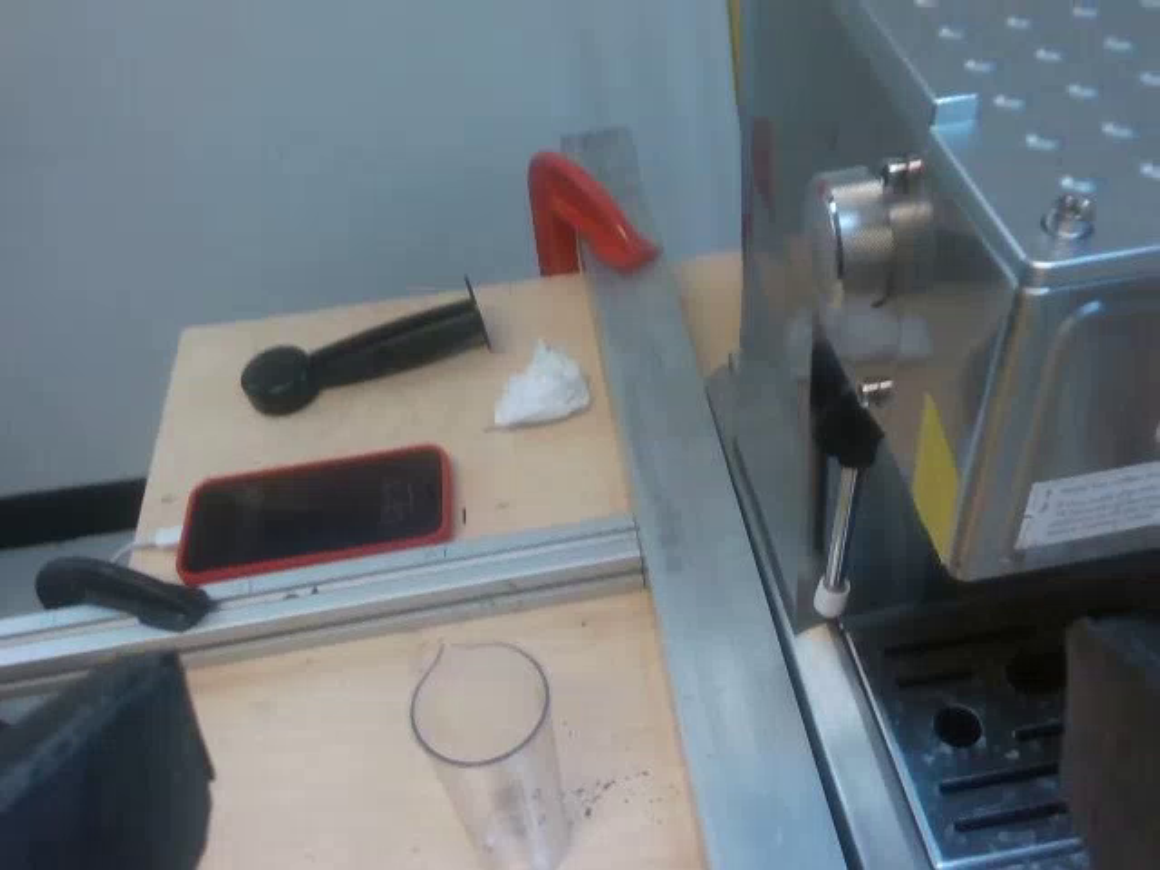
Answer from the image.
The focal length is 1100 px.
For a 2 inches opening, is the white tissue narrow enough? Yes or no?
yes
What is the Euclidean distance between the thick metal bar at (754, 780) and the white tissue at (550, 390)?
11.3 inches
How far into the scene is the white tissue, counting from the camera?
25.7 inches
